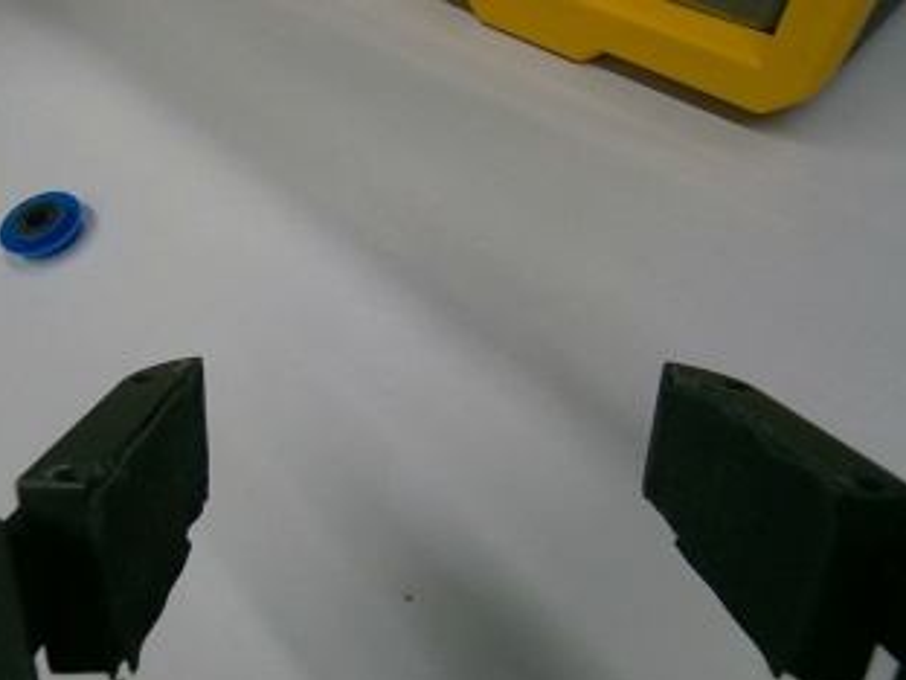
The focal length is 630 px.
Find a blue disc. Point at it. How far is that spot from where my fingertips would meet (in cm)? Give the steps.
Where the fingertips would meet: at (415, 385), depth ≈ 11.2 cm
Blue disc: at (42, 225), depth ≈ 22.0 cm
Forward = object depth − fingertip depth = 22.0 − 11.2 = 10.8 cm
Right of the fingertips ≈ -12.2 cm
Down from the fingertips ≈ -5.0 cm
Distance = √(forward² + right² + down²) = √(10.8² + (-12.2)² + (-5.0)²) = 17.0 cm
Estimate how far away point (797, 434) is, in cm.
7.5
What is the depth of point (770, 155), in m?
0.201
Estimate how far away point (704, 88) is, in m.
0.208
